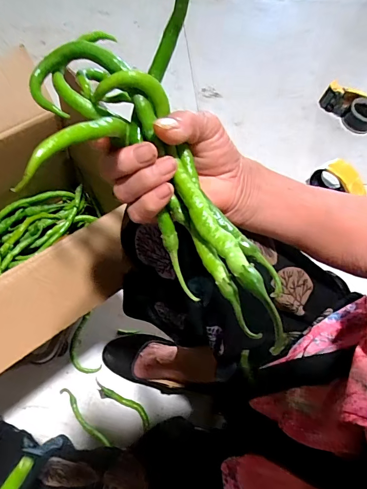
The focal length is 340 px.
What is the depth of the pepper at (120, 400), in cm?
65.6
